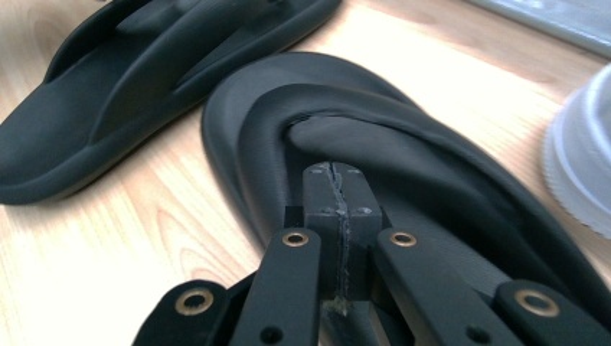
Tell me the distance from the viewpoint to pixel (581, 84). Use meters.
0.179
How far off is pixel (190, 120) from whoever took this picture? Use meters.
0.216
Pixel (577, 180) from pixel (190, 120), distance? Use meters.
0.215
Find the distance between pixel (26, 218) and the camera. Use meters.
0.203
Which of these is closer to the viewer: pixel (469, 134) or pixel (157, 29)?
pixel (469, 134)
